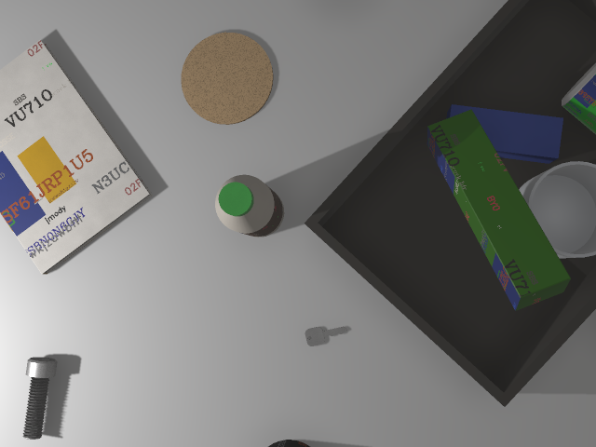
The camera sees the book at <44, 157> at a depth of 0.780 m.
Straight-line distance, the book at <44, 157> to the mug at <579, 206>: 0.587 m.
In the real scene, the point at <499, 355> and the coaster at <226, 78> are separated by 0.422 m, point to point.
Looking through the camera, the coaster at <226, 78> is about 0.777 m away.
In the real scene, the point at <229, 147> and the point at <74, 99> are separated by 0.183 m, point to point.
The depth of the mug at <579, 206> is 0.731 m.
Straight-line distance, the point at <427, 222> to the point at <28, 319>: 0.460 m.
